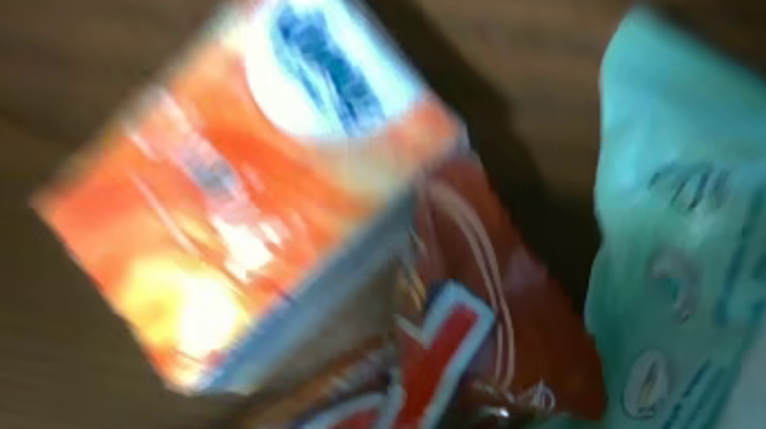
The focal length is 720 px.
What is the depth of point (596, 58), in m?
0.150
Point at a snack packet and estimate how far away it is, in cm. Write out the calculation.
Position in the image: (224, 211)
Edge pixels: (124, 316), (393, 47)
Size in the image = √((393 − 124)² + (316 − 47)²) = 380 px
Real size ≈ 7.2 cm
Distance from the camera = focal length × real size ÷ size in the image = 720 × 7.2 ÷ 380 = 13.6 cm
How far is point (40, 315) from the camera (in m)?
0.171
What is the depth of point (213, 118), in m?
0.135
